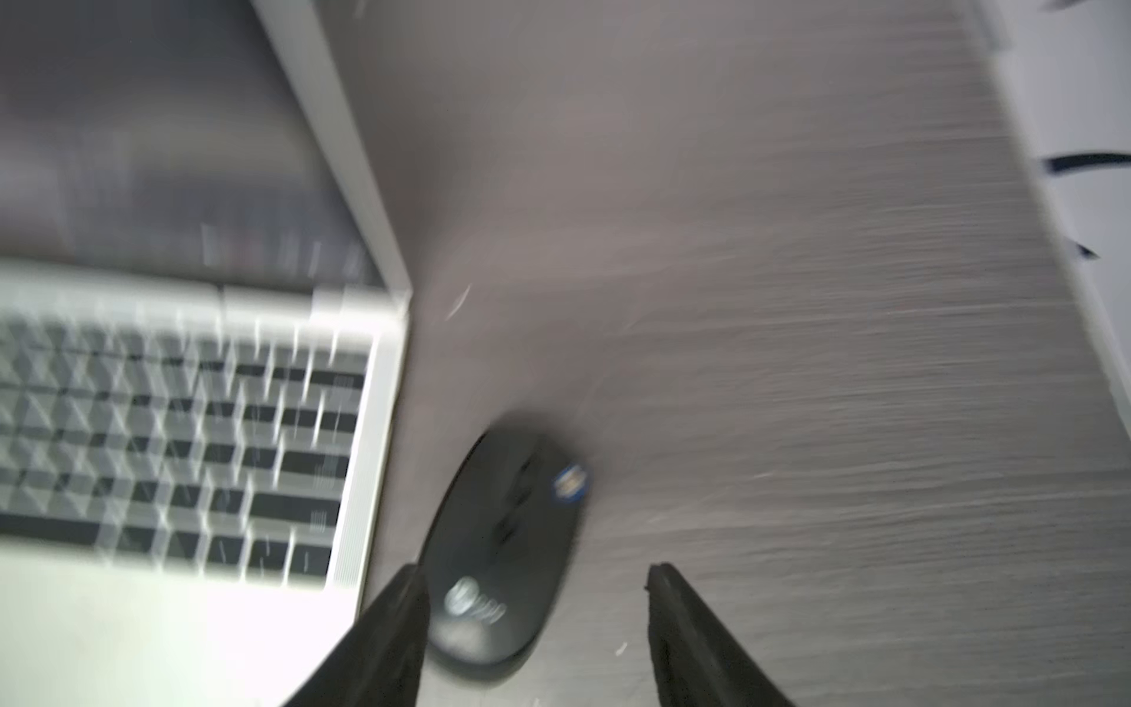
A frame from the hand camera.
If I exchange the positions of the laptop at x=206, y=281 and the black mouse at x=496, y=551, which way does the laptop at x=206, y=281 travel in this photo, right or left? right
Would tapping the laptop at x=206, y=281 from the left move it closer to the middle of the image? yes
